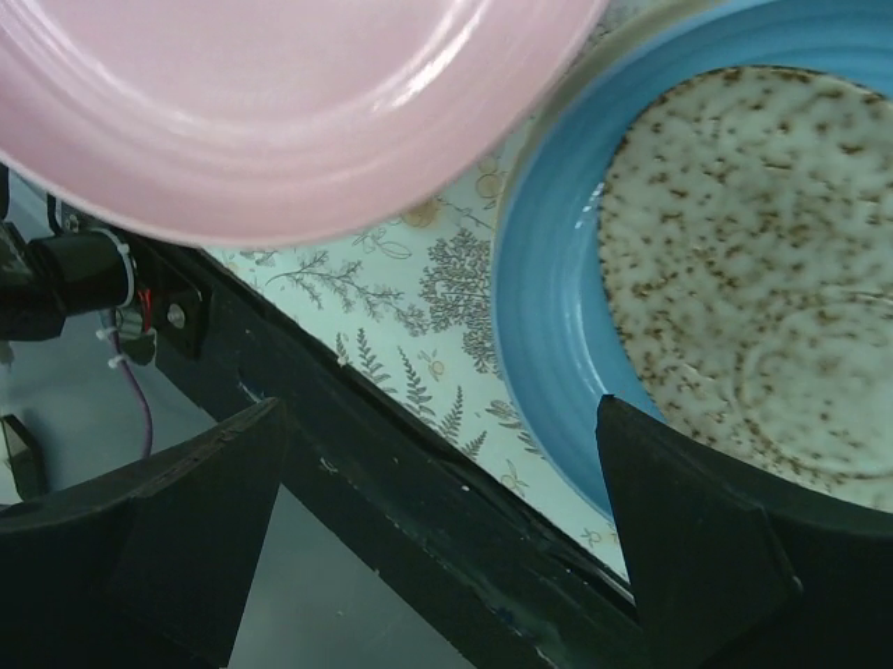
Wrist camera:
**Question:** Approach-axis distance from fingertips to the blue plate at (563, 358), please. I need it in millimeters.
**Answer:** 65 mm

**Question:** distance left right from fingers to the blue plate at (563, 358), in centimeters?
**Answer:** 5.1 cm to the right

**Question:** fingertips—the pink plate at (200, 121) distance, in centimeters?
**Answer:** 10.9 cm

